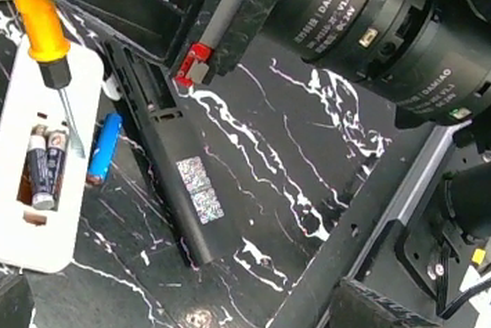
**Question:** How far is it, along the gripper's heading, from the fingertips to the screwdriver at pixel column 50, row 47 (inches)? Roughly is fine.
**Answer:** 5 in in the pointing direction.

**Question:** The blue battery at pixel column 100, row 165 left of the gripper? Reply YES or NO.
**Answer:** YES

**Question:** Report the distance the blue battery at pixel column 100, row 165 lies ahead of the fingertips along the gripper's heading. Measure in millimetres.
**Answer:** 138 mm from the fingertips.

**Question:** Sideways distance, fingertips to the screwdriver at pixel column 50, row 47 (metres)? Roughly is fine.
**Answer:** My estimate is 0.06 m left.

